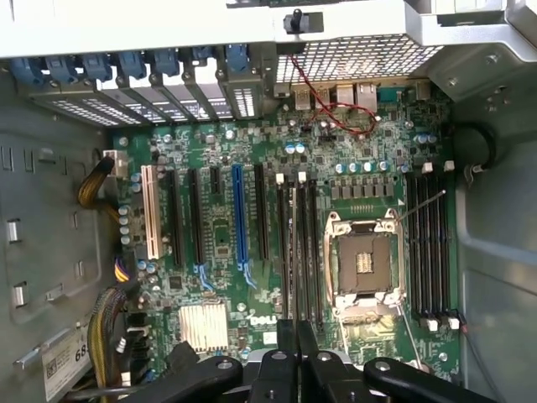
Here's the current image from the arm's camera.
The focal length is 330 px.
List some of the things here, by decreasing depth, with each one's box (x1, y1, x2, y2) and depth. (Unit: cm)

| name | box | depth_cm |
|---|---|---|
| black RAM slot | [407, 176, 421, 317] | 31.9 |
| black RAM slot | [438, 178, 451, 312] | 31.5 |
| black RAM slot | [308, 180, 324, 332] | 31.5 |
| black RAM slot | [298, 184, 312, 321] | 31.3 |
| black RAM slot | [277, 186, 290, 319] | 31.2 |
| black RAM slot | [254, 164, 269, 260] | 31.2 |
| black RAM slot | [167, 170, 185, 267] | 30.9 |
| green computer motherboard | [114, 88, 460, 380] | 30.7 |
| blue expansion slot | [232, 165, 256, 288] | 30.7 |
| black RAM slot | [210, 166, 222, 195] | 30.6 |
| black RAM slot | [187, 169, 205, 265] | 30.5 |
| white PCI slot | [141, 165, 164, 259] | 29.9 |
| multicolored cable bundle | [115, 258, 130, 283] | 28.0 |
| blue plastic clip | [154, 49, 180, 76] | 18.9 |
| blue plastic clip | [82, 54, 112, 81] | 18.9 |
| blue plastic clip | [226, 44, 248, 73] | 18.9 |
| blue plastic clip | [45, 56, 78, 83] | 18.9 |
| blue plastic clip | [118, 51, 147, 79] | 18.8 |
| blue plastic clip | [10, 58, 44, 86] | 18.6 |

